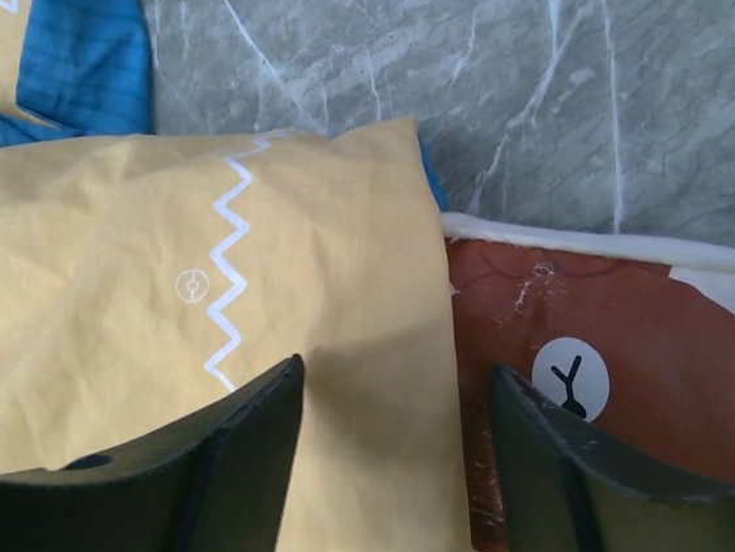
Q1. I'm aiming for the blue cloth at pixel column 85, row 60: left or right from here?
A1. Left

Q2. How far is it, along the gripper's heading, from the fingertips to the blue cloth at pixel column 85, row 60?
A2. 165 millimeters

